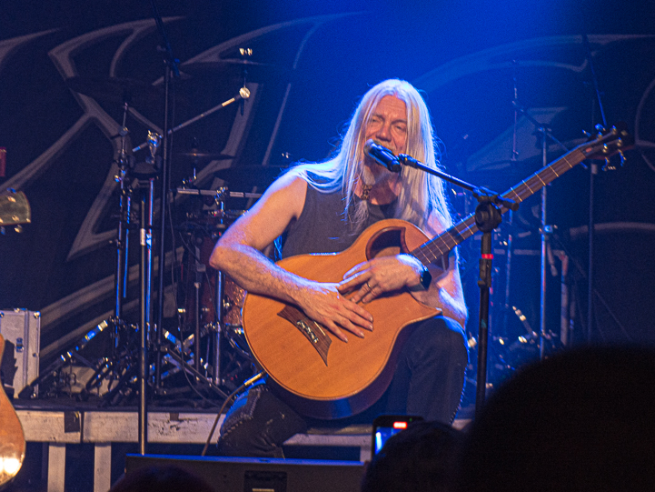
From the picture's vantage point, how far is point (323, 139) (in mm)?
7512

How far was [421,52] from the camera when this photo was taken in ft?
24.5

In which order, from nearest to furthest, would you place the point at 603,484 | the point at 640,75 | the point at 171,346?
the point at 603,484 < the point at 171,346 < the point at 640,75

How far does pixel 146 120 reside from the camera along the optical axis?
7.31 m

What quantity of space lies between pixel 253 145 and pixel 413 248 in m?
3.93

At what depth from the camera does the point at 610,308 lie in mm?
6861

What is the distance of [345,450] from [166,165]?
7.59ft

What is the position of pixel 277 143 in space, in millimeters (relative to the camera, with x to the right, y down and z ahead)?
(-505, -1036, 7512)

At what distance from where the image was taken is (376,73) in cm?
751

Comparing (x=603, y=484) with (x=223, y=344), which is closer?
(x=603, y=484)

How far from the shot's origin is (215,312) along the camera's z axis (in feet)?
20.4

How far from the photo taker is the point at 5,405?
4.25 metres

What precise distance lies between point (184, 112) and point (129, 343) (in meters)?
2.71

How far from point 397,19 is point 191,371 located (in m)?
4.07

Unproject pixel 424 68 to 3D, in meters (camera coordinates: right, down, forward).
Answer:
(0.97, -1.78, 7.51)

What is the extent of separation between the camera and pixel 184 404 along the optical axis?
541 centimetres

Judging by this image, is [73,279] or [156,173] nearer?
[156,173]

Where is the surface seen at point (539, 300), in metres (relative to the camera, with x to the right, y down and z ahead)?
(1.92, 0.50, 6.84)

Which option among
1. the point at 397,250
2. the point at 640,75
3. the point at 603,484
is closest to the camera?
the point at 603,484

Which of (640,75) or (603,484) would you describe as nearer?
(603,484)

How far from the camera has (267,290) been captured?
12.4 feet

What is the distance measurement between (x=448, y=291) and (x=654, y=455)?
3.62 meters

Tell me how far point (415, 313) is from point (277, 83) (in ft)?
14.0
